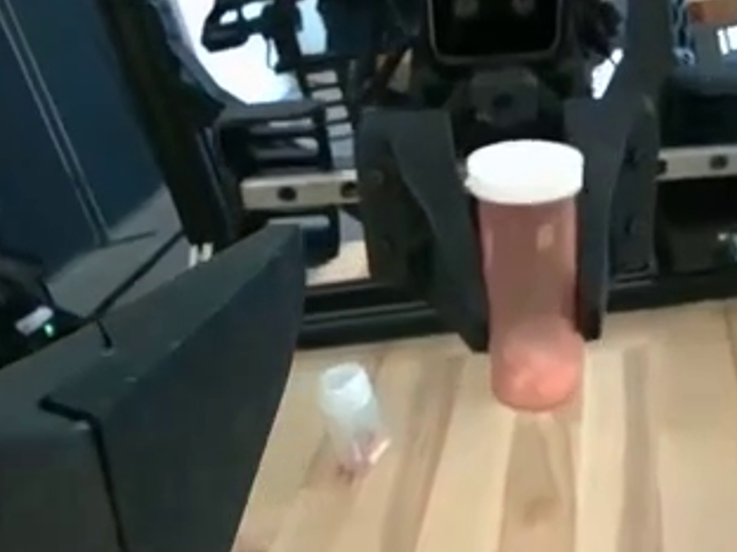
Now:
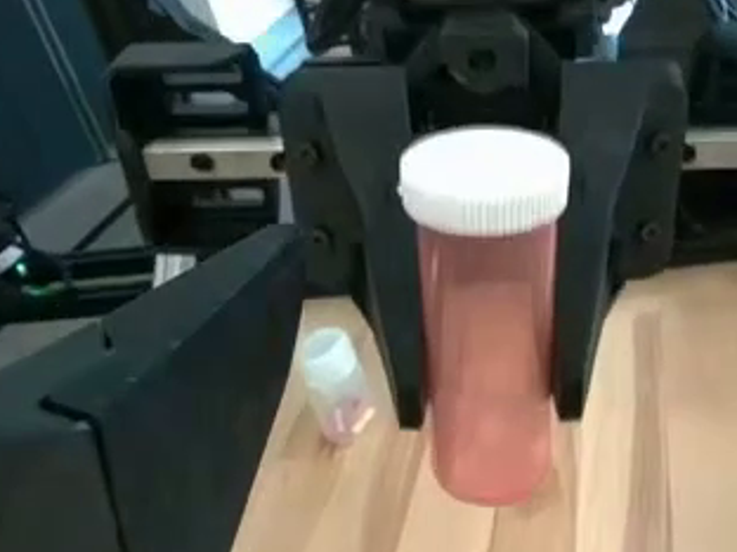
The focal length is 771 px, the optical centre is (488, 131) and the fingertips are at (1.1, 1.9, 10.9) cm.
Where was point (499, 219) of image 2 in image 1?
[536, 193]
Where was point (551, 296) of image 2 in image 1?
[575, 253]
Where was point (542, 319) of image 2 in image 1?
[569, 269]
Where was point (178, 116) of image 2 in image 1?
[261, 160]
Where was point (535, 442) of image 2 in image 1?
[568, 365]
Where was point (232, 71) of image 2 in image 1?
[306, 122]
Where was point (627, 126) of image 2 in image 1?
[616, 142]
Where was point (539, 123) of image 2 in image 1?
[556, 138]
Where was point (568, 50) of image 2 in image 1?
[566, 92]
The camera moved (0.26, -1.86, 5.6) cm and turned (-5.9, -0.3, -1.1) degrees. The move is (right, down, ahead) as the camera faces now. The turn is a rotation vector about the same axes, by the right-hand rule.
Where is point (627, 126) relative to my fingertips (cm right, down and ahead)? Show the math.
Same point in image 1: (616, 142)
Lens distortion: small
With the camera's turn undone = (616, 142) rotated by (5.9, 0.3, 1.1) degrees = (621, 65)
Shift in y = 65 − 126 = -61 px
Pixels from centre = 65 − 131 = -66 px
Depth = (focal length × move down − pixels from centre × move ahead) ÷ shift = (771 × (-1.86) − (-66) × 5.6) ÷ (-61) = (-1434.06 − (-369.6)) ÷ (-61) = -1064.46 ÷ (-61) = 17.5 cm
Right of the camera = (x − centre x) × depth ÷ focal length = (627 − 488) × 17.5 ÷ 771 = 3.2 cm
Down from the camera = (y − centre y) × depth ÷ focal length = (126 − 131) × 17.5 ÷ 771 = -0.1 cm
Offset = (right, down, depth) − fingertips = (3.2, -0.1, 17.5) − (1.1, 1.9, 10.9) = (2.1, -2.0, 6.6) cm
Would closing now pinch that exact spot? no
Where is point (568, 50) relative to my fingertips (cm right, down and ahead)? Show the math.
Same point in image 1: (566, 92)
Lens distortion: small
With the camera's turn undone = (566, 92) rotated by (5.9, 0.3, 1.1) degrees = (572, 13)
Shift in y = 13 − 50 = -37 px
Pixels from centre = 13 − 131 = -118 px
Depth = (focal length × move down − pixels from centre × move ahead) ÷ shift = (771 × (-1.86) − (-118) × 5.6) ÷ (-37) = (-1434.06 − (-660.8)) ÷ (-37) = -773.26 ÷ (-37) = 20.9 cm
Right of the camera = (x − centre x) × depth ÷ focal length = (568 − 488) × 20.9 ÷ 771 = 2.2 cm
Down from the camera = (y − centre y) × depth ÷ focal length = (50 − 131) × 20.9 ÷ 771 = -2.2 cm
Offset = (right, down, depth) − fingertips = (2.2, -2.2, 20.9) − (1.1, 1.9, 10.9) = (1.1, -4.1, 10.0) cm
Would closing now pinch that exact spot? no
